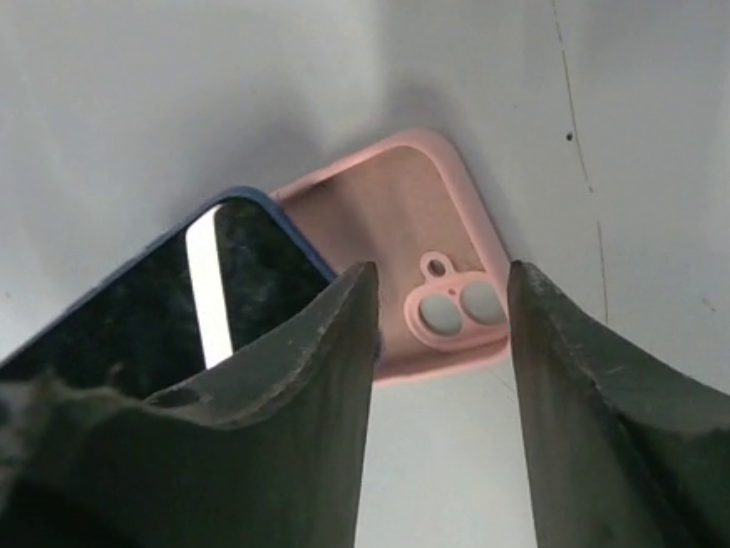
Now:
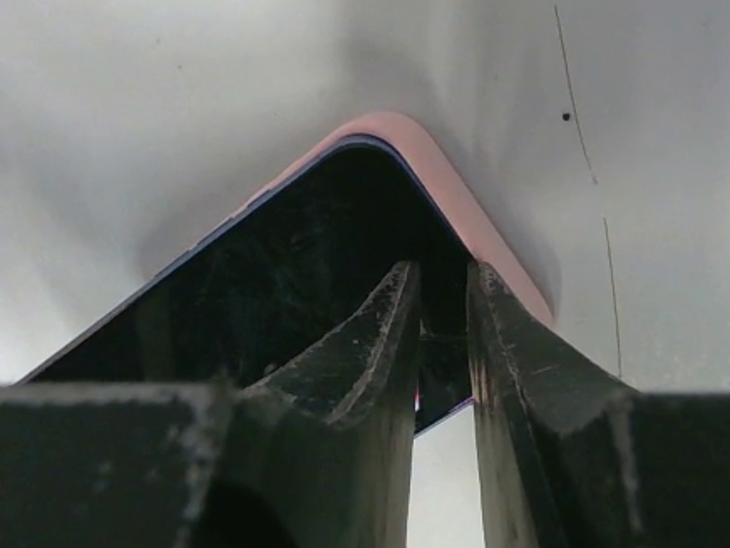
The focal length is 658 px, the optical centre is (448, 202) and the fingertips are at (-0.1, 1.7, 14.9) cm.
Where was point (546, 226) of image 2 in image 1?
[546, 225]
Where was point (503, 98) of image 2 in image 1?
[519, 121]
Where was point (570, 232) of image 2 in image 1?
[567, 231]
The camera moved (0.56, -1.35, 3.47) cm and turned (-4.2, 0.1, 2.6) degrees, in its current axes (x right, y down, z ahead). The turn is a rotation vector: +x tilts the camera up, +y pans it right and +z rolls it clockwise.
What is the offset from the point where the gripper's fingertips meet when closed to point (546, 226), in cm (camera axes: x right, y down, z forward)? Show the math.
Match in image 1: (546, 225)
Lens distortion: small
Without the rotation = (546, 225) rotated by (4.2, -0.1, -2.6) degrees = (545, 172)
Parallax in y = 172 - 226 = -54 px
Pixels from centre = 172 - 202 = -30 px
Depth = (focal length * move down - pixels from centre * move ahead) / parallax = (658 * (-1.35) - (-30) * 3.47) / (-54) = (-888.3 - (-104.1)) / (-54) = -784.2 / (-54) = 14.5 cm
Right of the camera = (x - centre x) * depth / focal length = (546 - 448) * 14.5 / 658 = 2.2 cm
Down from the camera = (y - centre y) * depth / focal length = (226 - 202) * 14.5 / 658 = 0.5 cm
Offset = (right, down, depth) - fingertips = (2.2, 0.5, 14.5) - (-0.1, 1.7, 14.9) = (2.3, -1.2, -0.4) cm
Between the fingers? maybe
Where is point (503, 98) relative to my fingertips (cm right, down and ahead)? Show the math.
Match in image 1: (519, 121)
Lens distortion: small
Without the rotation = (519, 121) rotated by (4.2, -0.1, -2.6) degrees = (514, 68)
Parallax in y = 68 - 98 = -30 px
Pixels from centre = 68 - 202 = -134 px
Depth = (focal length * move down - pixels from centre * move ahead) / parallax = (658 * (-1.35) - (-134) * 3.47) / (-30) = (-888.3 - (-464.98)) / (-30) = -423.32 / (-30) = 14.1 cm
Right of the camera = (x - centre x) * depth / focal length = (503 - 448) * 14.1 / 658 = 1.2 cm
Down from the camera = (y - centre y) * depth / focal length = (98 - 202) * 14.1 / 658 = -2.2 cm
Offset = (right, down, depth) - fingertips = (1.2, -2.2, 14.1) - (-0.1, 1.7, 14.9) = (1.3, -3.9, -0.8) cm
Between the fingers? no
